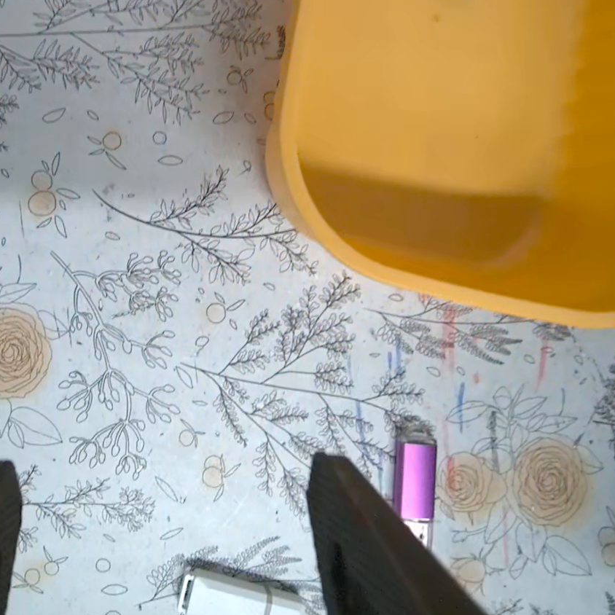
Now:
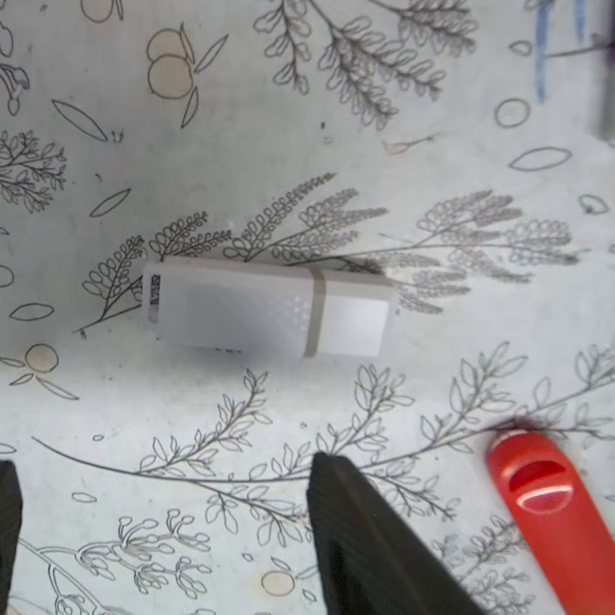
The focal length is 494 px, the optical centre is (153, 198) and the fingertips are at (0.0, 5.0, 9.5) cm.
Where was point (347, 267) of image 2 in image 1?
[281, 587]
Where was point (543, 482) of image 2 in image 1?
out of view
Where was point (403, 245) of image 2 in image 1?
[307, 579]
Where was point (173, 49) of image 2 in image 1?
[215, 465]
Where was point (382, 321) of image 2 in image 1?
out of view
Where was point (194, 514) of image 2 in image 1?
out of view
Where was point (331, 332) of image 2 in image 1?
out of view
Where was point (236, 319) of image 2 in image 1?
[226, 611]
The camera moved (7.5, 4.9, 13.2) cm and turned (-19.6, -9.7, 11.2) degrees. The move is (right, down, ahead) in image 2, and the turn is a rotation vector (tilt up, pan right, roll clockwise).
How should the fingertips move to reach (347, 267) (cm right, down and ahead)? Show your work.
Match in image 1: (281, 587)
Lens distortion: small, but non-square pixels can throw off triangulation
Estimated depth ~ 10.8 cm
Right of the camera = (x - centre x) * depth / focal length = (347 - 153) * 10.8 / 494 = 4.2 cm
Down from the camera = (y - centre y) * depth / focal length = (267 - 198) * 10.8 / 494 = 1.5 cm
Offset = (right, down, depth) - fingertips = (4.2, 1.5, 10.8) - (0.0, 5.0, 9.5) = (4.2, -3.5, 1.3) cm
Between the fingers? no
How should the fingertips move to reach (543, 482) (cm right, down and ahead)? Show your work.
Match in image 1: out of view, so can't triangulate
Estimated depth ~ 11.0 cm
Right of the camera ~ 8.7 cm
Down from the camera ~ 5.9 cm
Offset = (right, down, depth) - fingertips = (8.7, 5.9, 11.0) - (0.0, 5.0, 9.5) = (8.7, 0.9, 1.5) cm
Between the fingers? no
